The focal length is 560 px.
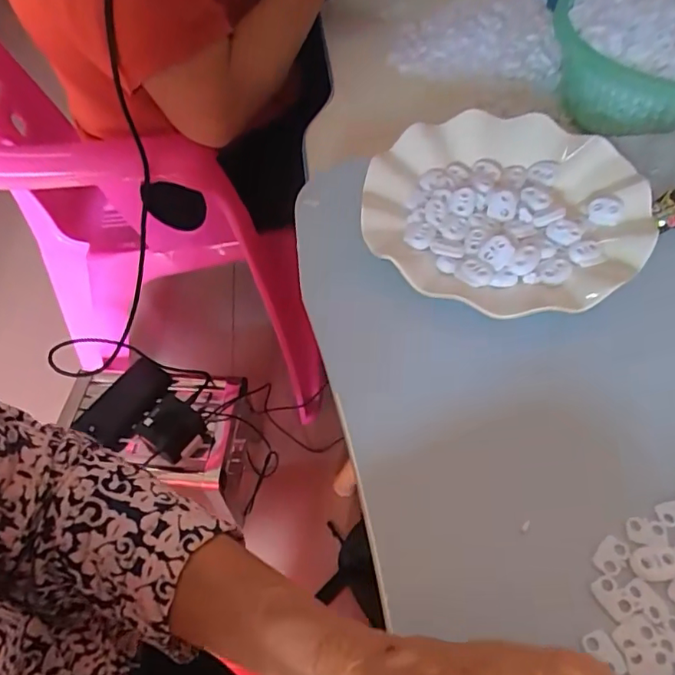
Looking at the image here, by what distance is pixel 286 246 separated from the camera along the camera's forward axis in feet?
2.543

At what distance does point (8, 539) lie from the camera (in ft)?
0.876

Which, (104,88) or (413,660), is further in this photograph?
(104,88)

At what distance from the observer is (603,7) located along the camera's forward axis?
1.655ft

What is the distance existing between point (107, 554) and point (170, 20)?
580 mm

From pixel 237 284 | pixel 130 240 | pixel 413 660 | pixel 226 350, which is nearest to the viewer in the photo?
pixel 413 660

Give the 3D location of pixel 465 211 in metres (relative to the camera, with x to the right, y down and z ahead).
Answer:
(0.085, -0.084, 0.370)

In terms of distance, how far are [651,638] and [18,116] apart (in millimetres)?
1103

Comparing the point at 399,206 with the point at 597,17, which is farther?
the point at 597,17

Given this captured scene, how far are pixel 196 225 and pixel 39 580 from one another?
587 mm

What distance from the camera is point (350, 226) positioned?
43.6 centimetres

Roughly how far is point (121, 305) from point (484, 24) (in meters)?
0.702

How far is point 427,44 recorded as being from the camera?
2.193ft

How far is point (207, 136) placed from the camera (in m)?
0.629

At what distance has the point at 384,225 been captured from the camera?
14.60 inches

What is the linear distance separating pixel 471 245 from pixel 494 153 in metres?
0.098

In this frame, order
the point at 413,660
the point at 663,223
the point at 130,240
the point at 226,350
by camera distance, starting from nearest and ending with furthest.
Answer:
the point at 413,660 → the point at 663,223 → the point at 130,240 → the point at 226,350

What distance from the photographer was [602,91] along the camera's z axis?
485 mm

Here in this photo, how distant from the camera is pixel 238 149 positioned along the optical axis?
0.926m

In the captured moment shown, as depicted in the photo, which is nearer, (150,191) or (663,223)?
(663,223)

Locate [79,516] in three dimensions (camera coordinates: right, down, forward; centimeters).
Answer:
(-12.9, 9.0, 27.6)

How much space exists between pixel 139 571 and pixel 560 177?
359 mm

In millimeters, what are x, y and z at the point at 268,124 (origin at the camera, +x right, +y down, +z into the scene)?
(-100, -309, 805)
